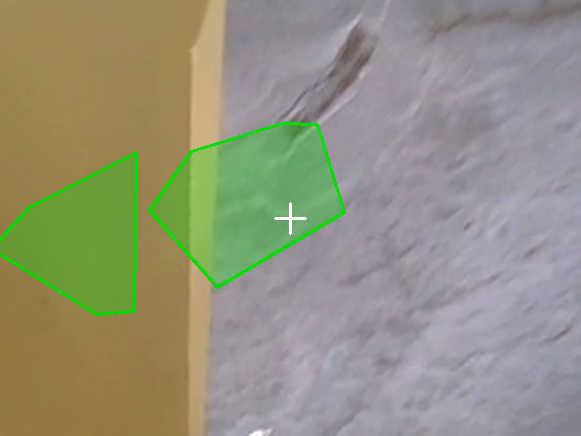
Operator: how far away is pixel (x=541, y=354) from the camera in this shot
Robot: From the lens, pixel (x=541, y=354) is about 0.158 m away.
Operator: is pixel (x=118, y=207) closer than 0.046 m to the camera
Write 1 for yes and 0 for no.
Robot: 0
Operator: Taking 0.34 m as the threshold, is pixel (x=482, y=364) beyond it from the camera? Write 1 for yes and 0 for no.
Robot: 0
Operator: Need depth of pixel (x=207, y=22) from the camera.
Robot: The range from the camera to pixel (x=207, y=22) is 0.122 m.
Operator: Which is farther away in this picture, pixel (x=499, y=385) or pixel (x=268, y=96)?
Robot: In this photo, of pixel (x=499, y=385) and pixel (x=268, y=96), the more distant one is pixel (x=499, y=385).
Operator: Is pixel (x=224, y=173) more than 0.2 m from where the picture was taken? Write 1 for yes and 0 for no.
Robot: 0
